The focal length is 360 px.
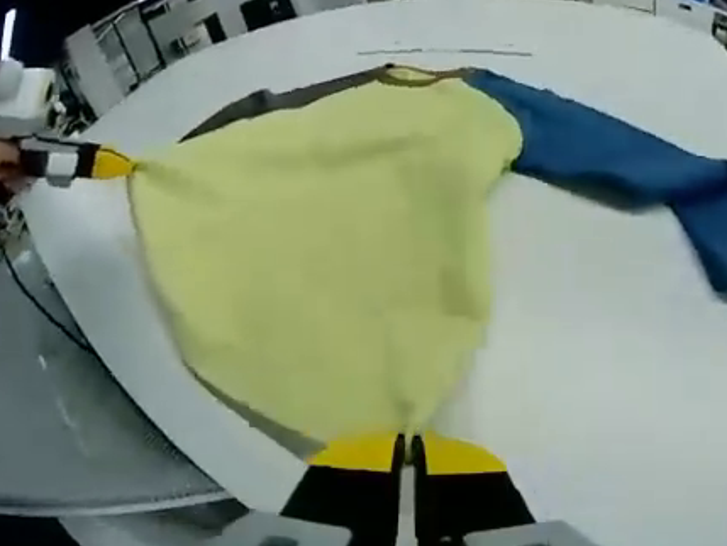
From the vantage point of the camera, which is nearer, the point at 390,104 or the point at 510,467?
the point at 510,467

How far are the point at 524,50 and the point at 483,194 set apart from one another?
0.363m

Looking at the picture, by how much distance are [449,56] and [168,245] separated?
43.7cm

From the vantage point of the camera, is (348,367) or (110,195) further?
(110,195)

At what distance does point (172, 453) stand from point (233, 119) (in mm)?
406

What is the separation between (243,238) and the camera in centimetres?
24.9

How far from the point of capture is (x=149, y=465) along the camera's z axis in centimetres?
16.3

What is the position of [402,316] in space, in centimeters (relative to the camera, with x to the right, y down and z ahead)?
(2.0, 2.2, 18.0)

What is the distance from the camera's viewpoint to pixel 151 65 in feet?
15.133

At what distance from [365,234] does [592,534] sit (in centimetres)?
20.5

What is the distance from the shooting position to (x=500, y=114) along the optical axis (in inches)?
11.04

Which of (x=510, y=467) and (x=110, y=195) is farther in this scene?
(x=110, y=195)

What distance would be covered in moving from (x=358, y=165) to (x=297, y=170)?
0.057 meters

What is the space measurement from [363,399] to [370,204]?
13.1 cm

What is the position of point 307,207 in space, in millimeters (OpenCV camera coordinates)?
(-41, -47, 253)

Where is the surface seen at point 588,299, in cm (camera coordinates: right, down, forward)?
(12.1, 1.5, 16.5)

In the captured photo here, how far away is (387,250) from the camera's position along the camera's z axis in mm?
209

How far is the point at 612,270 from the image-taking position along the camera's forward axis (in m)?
0.170

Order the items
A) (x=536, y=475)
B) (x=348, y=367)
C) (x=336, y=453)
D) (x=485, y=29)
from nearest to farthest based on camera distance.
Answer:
(x=336, y=453), (x=536, y=475), (x=348, y=367), (x=485, y=29)

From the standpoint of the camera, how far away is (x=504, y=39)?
1.486 feet

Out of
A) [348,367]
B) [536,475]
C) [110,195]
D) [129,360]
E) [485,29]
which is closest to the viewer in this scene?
[536,475]

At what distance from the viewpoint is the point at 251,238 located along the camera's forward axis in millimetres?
247

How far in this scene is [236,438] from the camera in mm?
170
